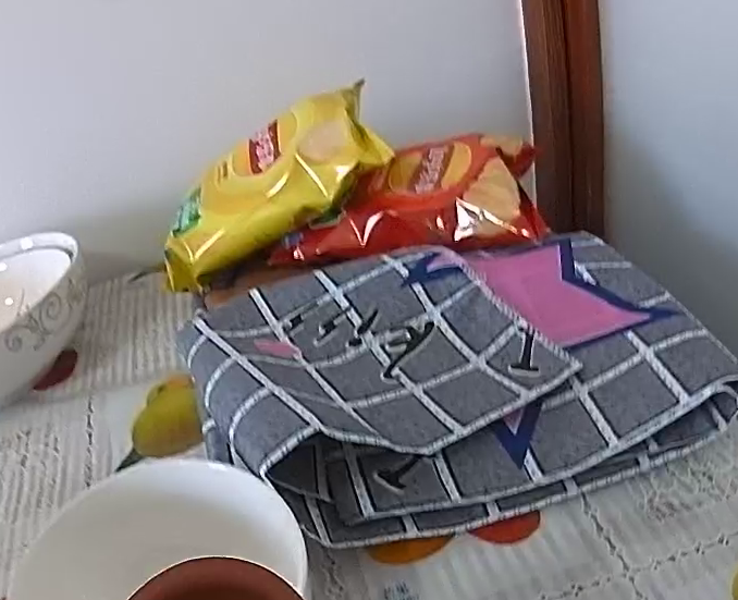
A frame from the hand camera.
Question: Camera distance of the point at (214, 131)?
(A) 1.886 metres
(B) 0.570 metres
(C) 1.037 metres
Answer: B

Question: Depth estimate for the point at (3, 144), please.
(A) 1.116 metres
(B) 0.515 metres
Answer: B

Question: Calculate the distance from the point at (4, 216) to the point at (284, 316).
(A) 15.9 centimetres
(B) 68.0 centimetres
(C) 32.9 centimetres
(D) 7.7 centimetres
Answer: C

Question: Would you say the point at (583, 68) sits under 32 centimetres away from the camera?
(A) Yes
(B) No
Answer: B

